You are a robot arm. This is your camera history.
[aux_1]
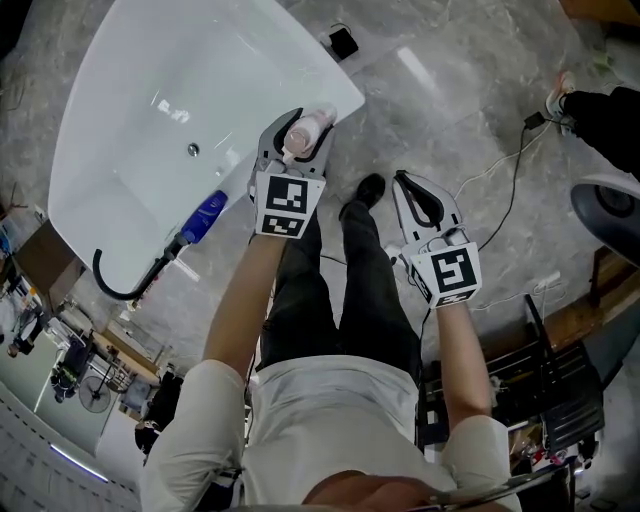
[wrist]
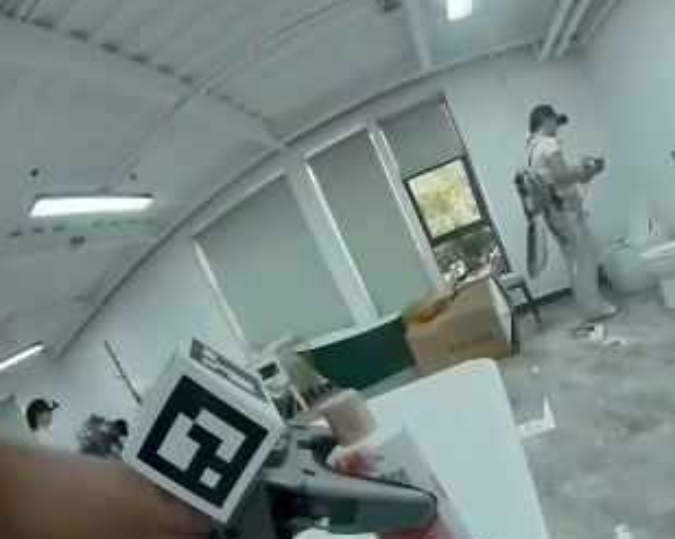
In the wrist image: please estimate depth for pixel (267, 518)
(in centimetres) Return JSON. {"answer_cm": 16}
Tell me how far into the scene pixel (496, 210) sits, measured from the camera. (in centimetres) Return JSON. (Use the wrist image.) {"answer_cm": 347}
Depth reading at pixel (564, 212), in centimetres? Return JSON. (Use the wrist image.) {"answer_cm": 215}
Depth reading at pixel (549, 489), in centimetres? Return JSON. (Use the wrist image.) {"answer_cm": 80}
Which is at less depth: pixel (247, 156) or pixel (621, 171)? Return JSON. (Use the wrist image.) {"answer": "pixel (621, 171)"}
